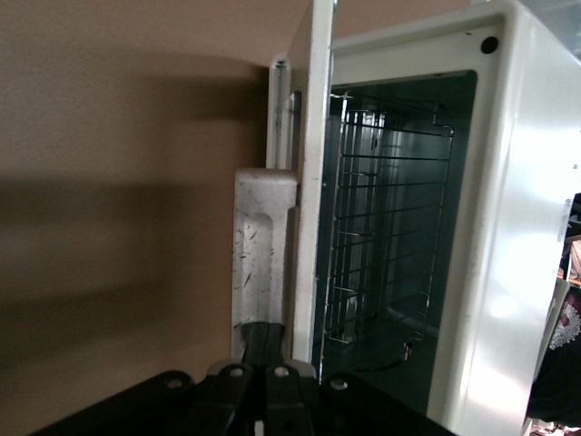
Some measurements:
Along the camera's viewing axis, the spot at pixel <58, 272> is 22.8 centimeters out.
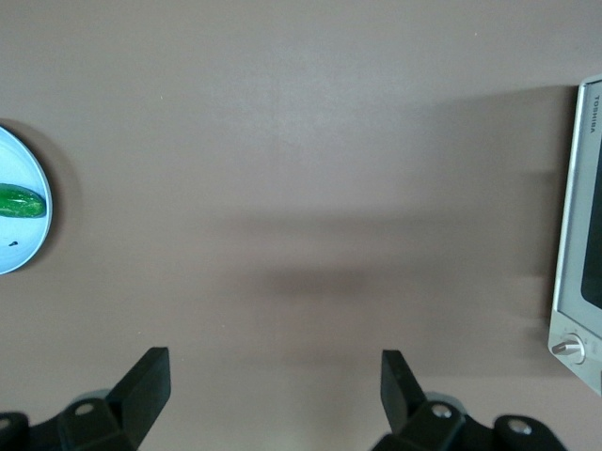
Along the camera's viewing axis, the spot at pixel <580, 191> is 44.4 centimeters out.
